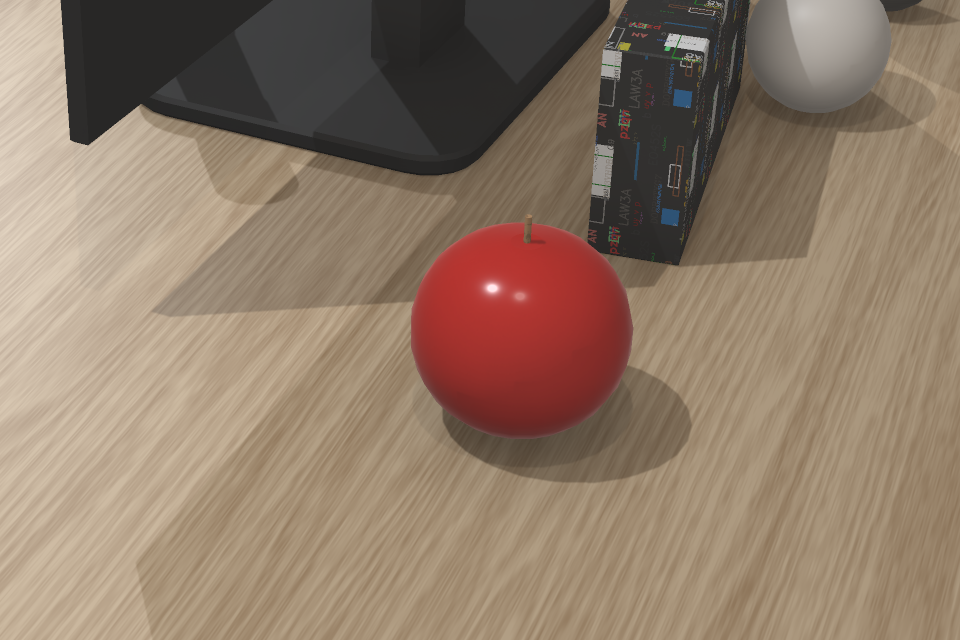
Camera distance of the box near column 662, row 121? (in centimetres) Tell me briefly.
Answer: Approximately 83.5 cm.
Which one is closer up, point column 415, row 31 or point column 26, row 293? Tell me briefly.
Answer: Should be point column 26, row 293.
Give the depth of point column 596, row 49 relative to the camera. (in centimetres) Tell me briefly.
Answer: Its depth is about 104.1 cm.
